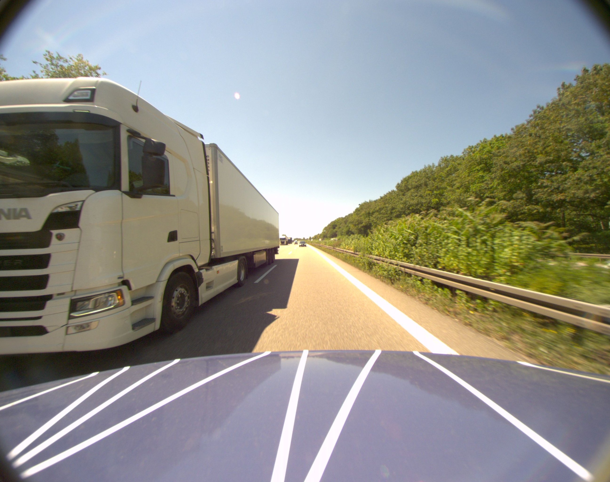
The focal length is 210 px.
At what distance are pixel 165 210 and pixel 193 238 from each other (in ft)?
3.09

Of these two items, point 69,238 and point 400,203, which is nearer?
point 69,238

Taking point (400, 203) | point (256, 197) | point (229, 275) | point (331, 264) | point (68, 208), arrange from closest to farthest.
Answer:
point (68, 208) < point (229, 275) < point (256, 197) < point (331, 264) < point (400, 203)

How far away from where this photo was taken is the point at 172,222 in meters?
3.71

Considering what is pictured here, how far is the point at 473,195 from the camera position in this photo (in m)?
32.6

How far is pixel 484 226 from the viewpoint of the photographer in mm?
5425

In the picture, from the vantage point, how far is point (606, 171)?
1622cm

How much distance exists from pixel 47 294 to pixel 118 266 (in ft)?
2.72

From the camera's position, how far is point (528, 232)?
501cm

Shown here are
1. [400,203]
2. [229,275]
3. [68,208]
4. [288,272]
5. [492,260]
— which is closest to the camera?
[68,208]

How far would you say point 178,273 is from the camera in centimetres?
376

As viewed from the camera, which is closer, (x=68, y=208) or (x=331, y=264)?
(x=68, y=208)

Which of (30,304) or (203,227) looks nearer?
(30,304)

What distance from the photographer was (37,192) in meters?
2.70

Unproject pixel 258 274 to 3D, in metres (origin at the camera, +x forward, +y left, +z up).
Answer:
(10.99, 2.45, -1.59)

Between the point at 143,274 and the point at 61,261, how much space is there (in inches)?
32.2

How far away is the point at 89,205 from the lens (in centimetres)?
261

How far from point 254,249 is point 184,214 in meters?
5.41

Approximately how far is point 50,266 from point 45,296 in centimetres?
40

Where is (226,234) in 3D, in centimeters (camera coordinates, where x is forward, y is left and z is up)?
(606, 225, 24)

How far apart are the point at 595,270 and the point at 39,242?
772 cm

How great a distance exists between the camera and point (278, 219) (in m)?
18.6

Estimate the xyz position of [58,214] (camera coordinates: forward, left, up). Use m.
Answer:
(2.62, 3.03, 0.35)
